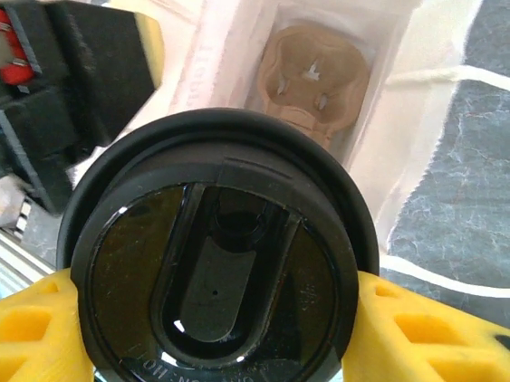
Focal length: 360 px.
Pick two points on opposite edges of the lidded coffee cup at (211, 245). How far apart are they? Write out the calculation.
Real size ~ 8.5 cm
Edges: (59, 245), (376, 245)
Size in the image = 376 - 59 = 317 px
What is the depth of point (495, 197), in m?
0.345
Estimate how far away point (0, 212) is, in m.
0.679
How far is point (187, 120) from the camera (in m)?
0.090
